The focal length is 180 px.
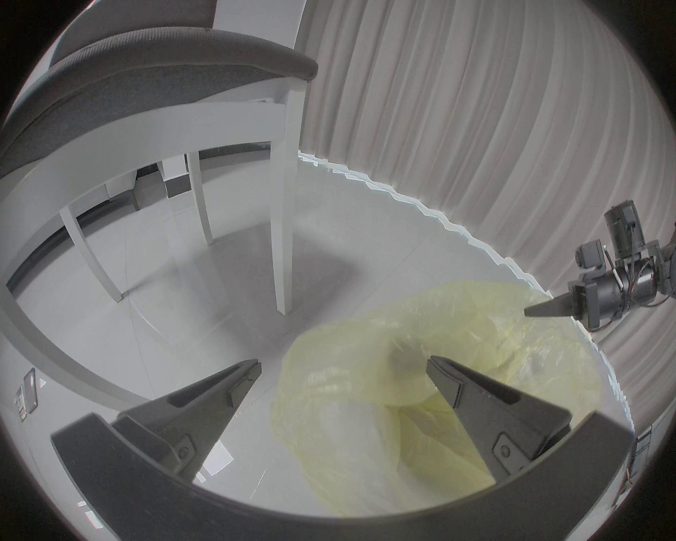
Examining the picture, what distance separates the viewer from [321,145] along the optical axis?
4.567ft

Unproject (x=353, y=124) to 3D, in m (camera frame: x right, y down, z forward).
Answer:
(0.112, -1.144, 1.175)

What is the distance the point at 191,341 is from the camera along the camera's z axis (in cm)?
30.8

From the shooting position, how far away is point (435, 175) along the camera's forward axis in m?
1.015

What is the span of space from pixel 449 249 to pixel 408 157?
684 millimetres

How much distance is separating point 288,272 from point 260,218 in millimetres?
465

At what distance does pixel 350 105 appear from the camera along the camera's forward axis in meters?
1.078

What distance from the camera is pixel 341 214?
826 millimetres

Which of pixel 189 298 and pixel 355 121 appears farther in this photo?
pixel 355 121

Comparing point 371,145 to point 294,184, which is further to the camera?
point 371,145

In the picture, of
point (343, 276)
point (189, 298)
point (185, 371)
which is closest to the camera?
point (185, 371)

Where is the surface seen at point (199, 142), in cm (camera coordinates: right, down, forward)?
(-11.3, -10.5, 10.4)

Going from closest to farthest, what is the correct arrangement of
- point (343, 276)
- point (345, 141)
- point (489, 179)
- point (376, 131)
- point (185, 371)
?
point (185, 371), point (343, 276), point (489, 179), point (376, 131), point (345, 141)

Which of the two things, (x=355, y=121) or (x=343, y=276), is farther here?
(x=355, y=121)

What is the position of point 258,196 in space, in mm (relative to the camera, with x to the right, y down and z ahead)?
(-397, -374, 815)

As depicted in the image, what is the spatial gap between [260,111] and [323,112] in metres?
1.595

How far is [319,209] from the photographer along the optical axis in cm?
82.5

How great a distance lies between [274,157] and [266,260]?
37.5 cm

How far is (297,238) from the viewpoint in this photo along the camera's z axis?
2.067 ft

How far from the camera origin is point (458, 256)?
31.63 inches

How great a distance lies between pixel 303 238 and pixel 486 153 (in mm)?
1107

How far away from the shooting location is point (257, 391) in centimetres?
28.2

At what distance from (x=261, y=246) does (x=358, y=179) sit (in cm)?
108.5
